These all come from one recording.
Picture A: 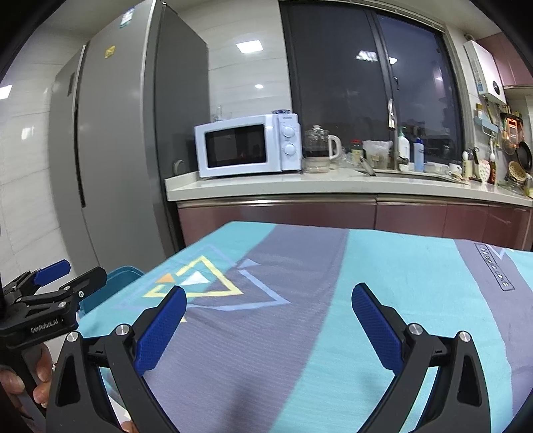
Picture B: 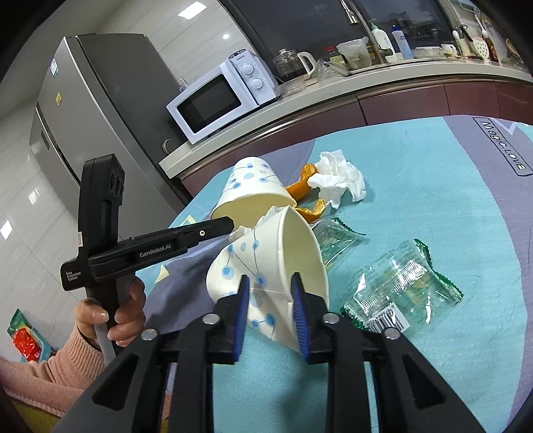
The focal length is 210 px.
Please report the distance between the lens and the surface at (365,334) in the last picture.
It's 0.071 m away.
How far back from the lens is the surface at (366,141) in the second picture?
Depth: 0.279 m.
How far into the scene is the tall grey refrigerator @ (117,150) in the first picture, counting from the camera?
Roughly 0.560 m from the viewpoint.
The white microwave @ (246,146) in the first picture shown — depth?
I'd say 0.791 m.
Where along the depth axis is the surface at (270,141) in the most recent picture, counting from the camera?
I'd say 0.617 m.
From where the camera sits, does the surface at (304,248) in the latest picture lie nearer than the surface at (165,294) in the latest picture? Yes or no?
Yes
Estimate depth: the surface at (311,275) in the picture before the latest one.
The surface at (311,275) in the picture before the latest one sits about 0.289 m away.
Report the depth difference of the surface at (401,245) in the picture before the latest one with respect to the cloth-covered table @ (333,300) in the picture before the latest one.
0.098 m.
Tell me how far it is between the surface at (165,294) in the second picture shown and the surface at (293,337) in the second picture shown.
That's roughly 0.213 m.
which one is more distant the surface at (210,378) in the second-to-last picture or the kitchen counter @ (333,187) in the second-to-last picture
The kitchen counter @ (333,187) in the second-to-last picture is the more distant one.
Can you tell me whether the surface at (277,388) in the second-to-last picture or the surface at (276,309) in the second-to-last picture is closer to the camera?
The surface at (277,388) in the second-to-last picture, it seems.
